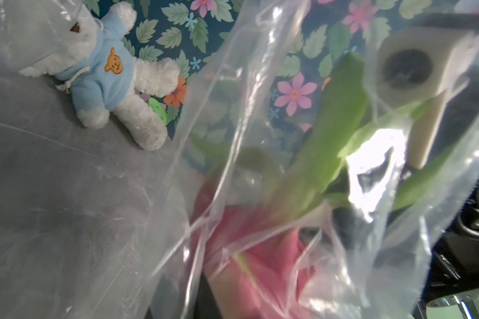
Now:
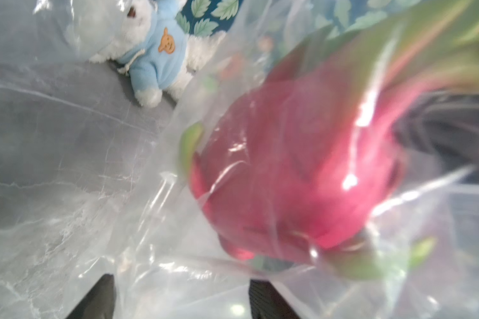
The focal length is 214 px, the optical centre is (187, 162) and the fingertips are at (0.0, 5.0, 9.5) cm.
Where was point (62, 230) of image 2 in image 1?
out of view
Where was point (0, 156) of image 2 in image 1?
out of view
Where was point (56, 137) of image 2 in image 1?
out of view
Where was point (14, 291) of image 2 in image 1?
out of view
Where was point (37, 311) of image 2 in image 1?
out of view
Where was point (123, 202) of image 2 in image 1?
[65, 239]
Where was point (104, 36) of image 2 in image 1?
[41, 48]
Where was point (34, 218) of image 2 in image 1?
out of view
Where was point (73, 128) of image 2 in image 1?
out of view
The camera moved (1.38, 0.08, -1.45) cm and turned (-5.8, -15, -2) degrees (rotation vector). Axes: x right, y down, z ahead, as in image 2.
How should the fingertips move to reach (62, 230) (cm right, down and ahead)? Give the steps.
Match in image 1: out of view, so can't triangulate
Estimated depth ≈ 22.9 cm
Right of the camera ≈ -13.3 cm
Down from the camera ≈ 6.8 cm
Offset = (right, down, depth) − fingertips = (-13.3, 6.8, 22.9) − (0.0, 5.0, 9.5) = (-13.3, 1.8, 13.4) cm
Between the fingers? no
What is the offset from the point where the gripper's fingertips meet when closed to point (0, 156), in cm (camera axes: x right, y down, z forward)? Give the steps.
Match in image 1: out of view, so can't triangulate
Estimated depth ≈ 21.7 cm
Right of the camera = (x − centre x) × depth / focal length = (0 − 187) × 21.7 / 214 = -19.0 cm
Down from the camera = (y − centre y) × depth / focal length = (156 − 162) × 21.7 / 214 = -0.6 cm
Offset = (right, down, depth) − fingertips = (-19.0, -0.6, 21.7) − (0.0, 5.0, 9.5) = (-19.0, -5.6, 12.2) cm
Between the fingers? no
